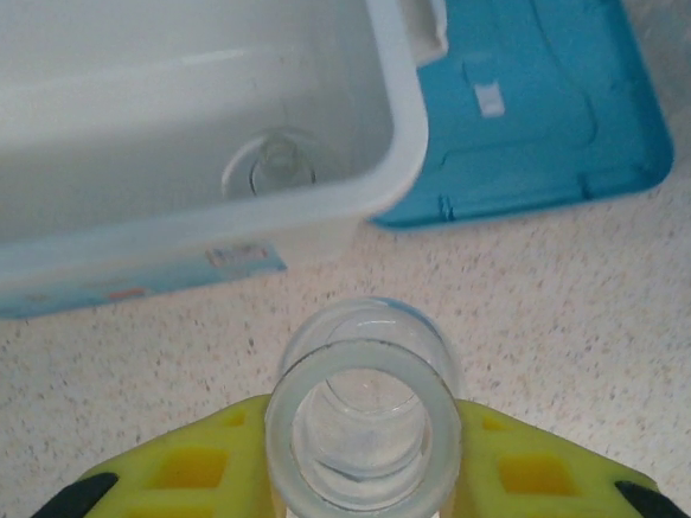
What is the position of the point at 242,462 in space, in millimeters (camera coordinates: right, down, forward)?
(-15, 29, 67)

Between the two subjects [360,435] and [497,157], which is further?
[497,157]

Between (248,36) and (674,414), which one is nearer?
(674,414)

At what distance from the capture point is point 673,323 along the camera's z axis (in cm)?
31.8

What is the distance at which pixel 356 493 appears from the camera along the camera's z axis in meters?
0.082

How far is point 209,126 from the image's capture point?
35.3 cm

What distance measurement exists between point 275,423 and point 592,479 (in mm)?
49

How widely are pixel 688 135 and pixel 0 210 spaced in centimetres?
52.5

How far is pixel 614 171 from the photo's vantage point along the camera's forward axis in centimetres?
34.2

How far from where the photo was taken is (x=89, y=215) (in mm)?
339

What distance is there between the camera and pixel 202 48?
345 millimetres

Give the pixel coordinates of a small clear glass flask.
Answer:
(363, 449)

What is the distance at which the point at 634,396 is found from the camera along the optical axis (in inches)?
12.06

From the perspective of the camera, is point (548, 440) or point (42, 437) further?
point (42, 437)

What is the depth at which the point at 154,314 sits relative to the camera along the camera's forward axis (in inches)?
12.75

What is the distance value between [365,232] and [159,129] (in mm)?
176

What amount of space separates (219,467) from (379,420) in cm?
3.0

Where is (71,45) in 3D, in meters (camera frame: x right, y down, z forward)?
(-0.194, -0.151, 0.328)
